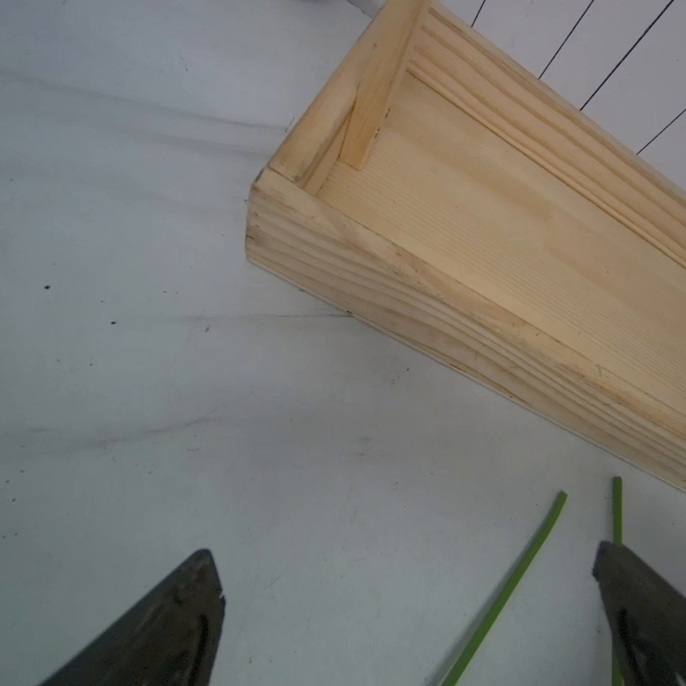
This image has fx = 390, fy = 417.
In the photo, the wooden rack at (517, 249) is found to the right of the gripper.
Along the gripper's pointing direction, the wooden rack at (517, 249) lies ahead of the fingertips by 22.6 cm.
